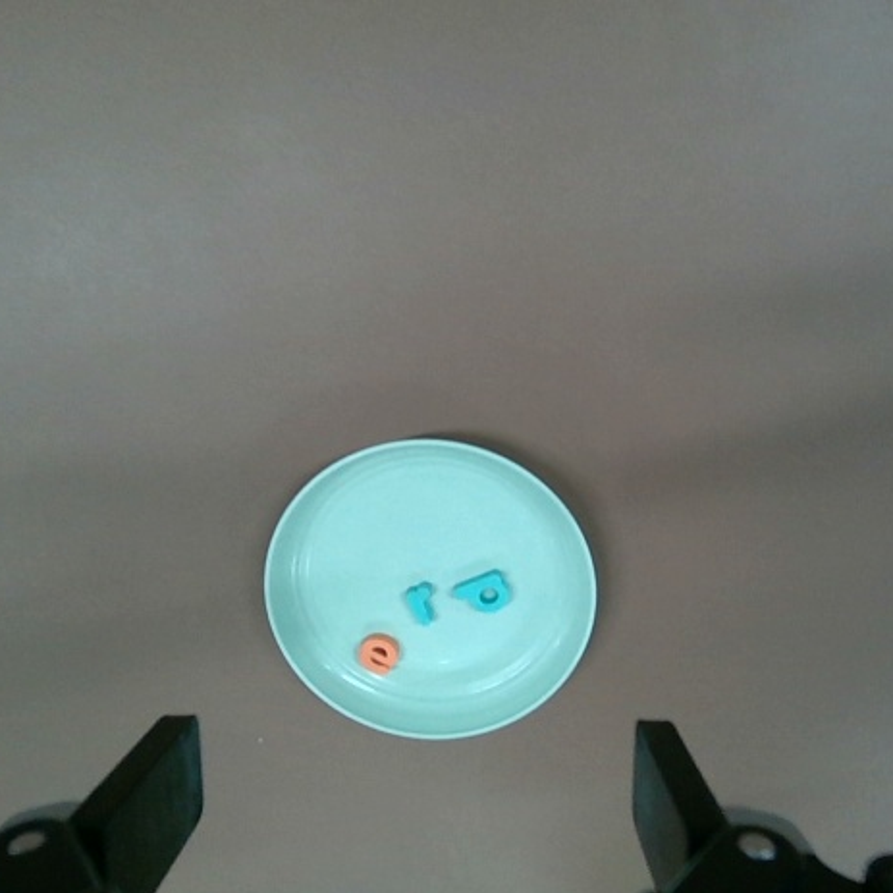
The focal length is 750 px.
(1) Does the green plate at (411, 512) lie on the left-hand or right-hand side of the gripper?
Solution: left
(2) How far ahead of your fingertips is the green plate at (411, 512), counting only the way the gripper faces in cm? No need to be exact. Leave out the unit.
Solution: 29
